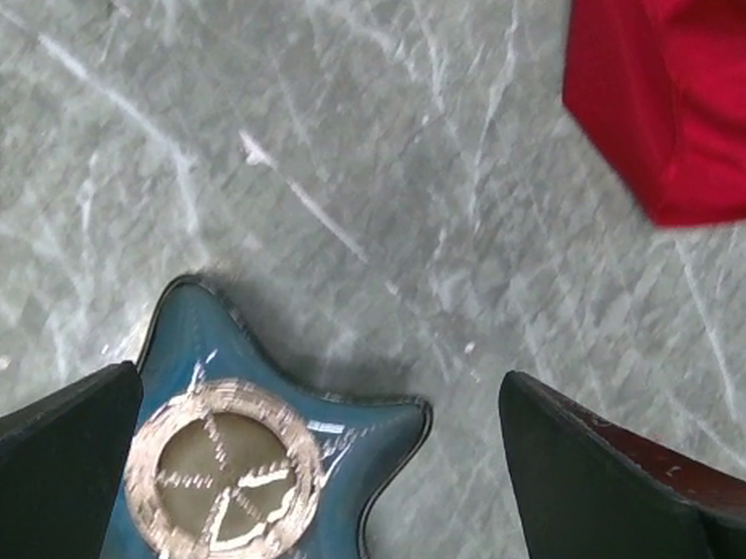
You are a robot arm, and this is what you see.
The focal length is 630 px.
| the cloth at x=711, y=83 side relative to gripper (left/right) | Right |
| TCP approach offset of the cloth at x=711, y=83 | 25 centimeters |
